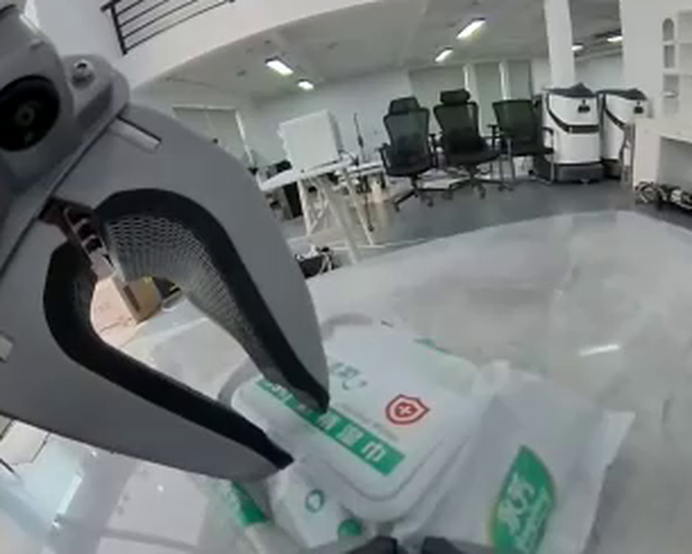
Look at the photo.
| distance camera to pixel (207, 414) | 0.10 m |
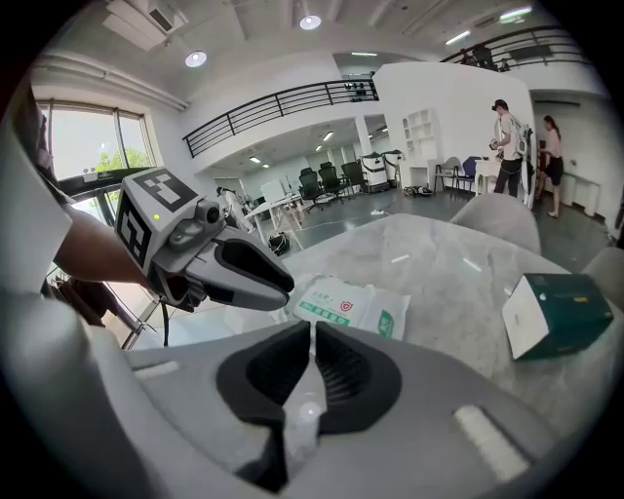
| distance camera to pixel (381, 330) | 0.15 m |
